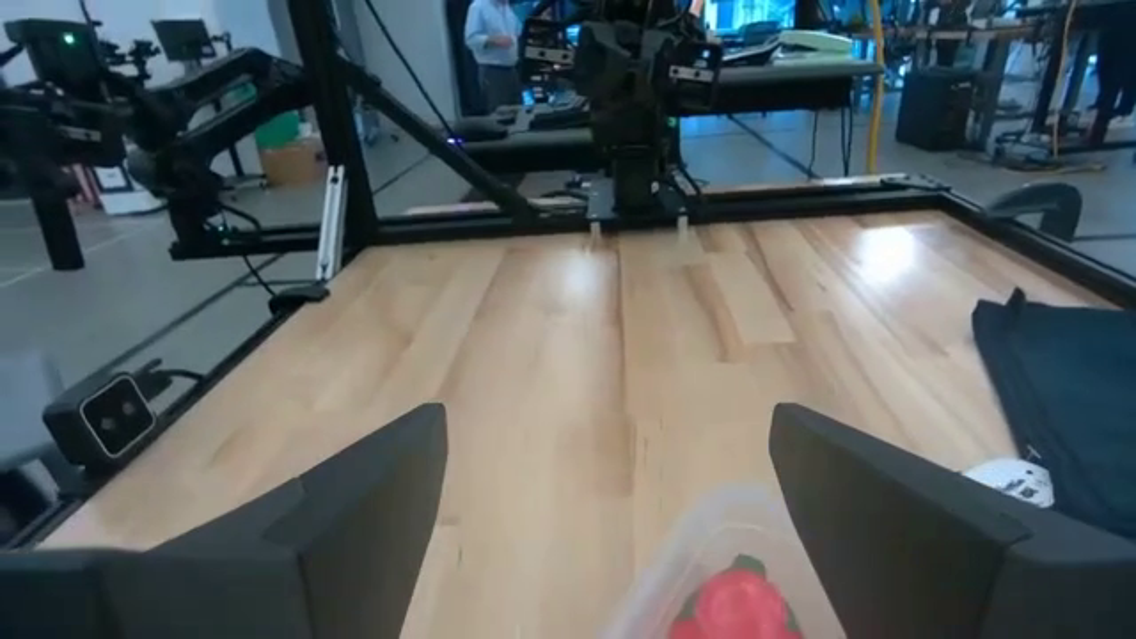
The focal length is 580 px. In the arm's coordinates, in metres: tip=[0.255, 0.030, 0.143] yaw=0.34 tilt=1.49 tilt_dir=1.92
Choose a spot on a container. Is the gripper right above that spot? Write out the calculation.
Container: pixel (739, 524)
Where the gripper would land: below the image
Gap right in the image ≈ 0.047 m
Gap up in the image ≈ 0.086 m
Image right, in the arm's axes = (cos(yaw), sin(yaw)) = (cos(0.34), sin(0.34)) = (0.943, 0.333)
Image up, in the arm's axes = (-sin(yaw), cos(yaw)) = (-0.333, 0.943)
Move = gap right × image right + gap up × image up = 0.047 × (0.943, 0.333) + 0.086 × (-0.333, 0.943) = (0.016, 0.097) m
Target = tip + move = (0.255, 0.030) + (0.016, 0.097) = (0.271, 0.127) m
Distance to move = √(0.016² + 0.097²) = 0.098 m
Lined up (within 0.02 m)? 0.098 ≥ 0.02, so no
